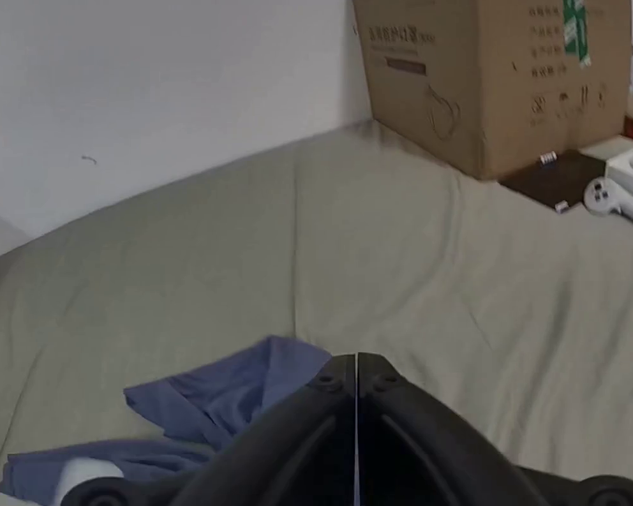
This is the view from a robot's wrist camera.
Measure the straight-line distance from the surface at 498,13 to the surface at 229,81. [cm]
Just about 76.4 cm.
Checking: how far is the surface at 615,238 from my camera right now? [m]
It's about 0.430 m away.
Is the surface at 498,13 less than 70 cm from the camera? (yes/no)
yes
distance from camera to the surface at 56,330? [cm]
Roughly 57.4 cm.
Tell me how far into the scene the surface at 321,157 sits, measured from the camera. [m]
Depth: 0.937 m.
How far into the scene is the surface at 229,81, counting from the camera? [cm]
97.0 cm, roughly.
